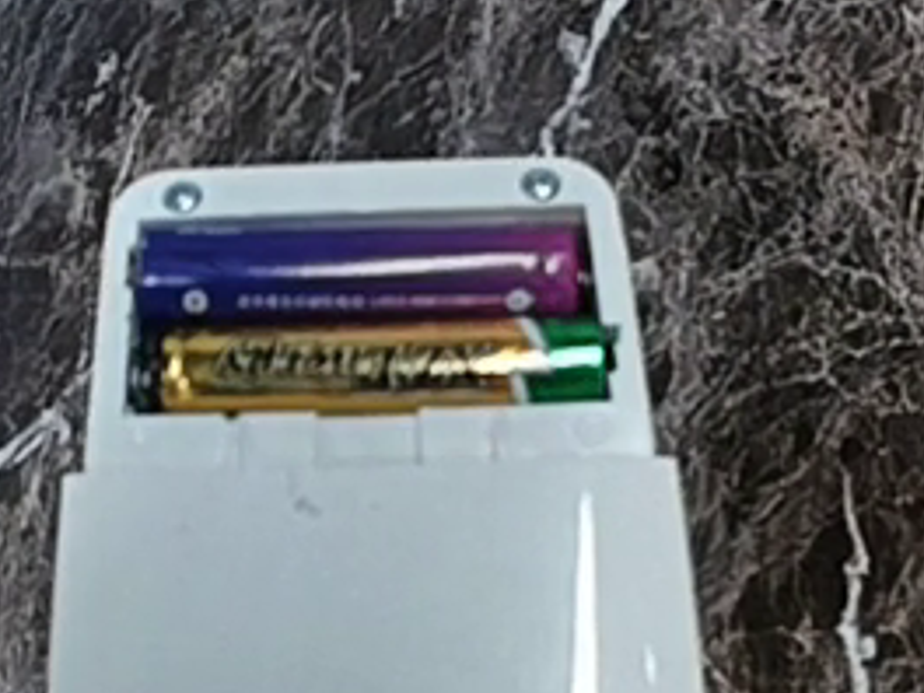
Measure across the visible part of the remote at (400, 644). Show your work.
Real span: about 5.4 cm
Endpoints: (50, 644), (698, 644)
Span in pixels = 698 - 50 = 648 px
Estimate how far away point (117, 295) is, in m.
0.116
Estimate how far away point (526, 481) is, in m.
0.102
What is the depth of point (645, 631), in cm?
9.4
